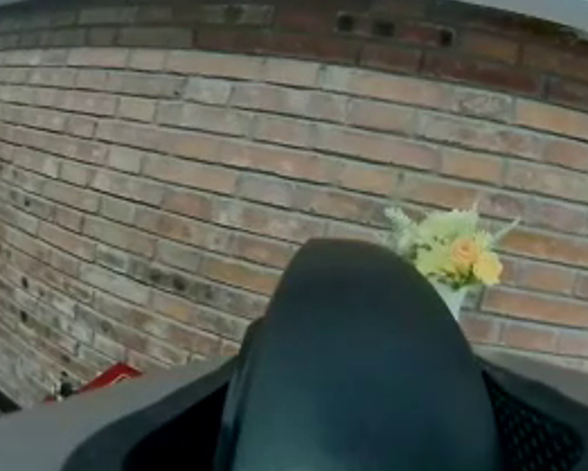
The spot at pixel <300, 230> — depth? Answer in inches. 24.9 in.
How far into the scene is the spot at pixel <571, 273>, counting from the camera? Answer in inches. 19.6 in.
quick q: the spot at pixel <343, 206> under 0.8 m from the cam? Yes.
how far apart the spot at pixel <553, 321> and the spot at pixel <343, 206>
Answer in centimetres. 45.1 cm.
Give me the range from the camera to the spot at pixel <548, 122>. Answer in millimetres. 475 mm.
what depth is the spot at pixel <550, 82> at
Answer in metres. 0.462 m.
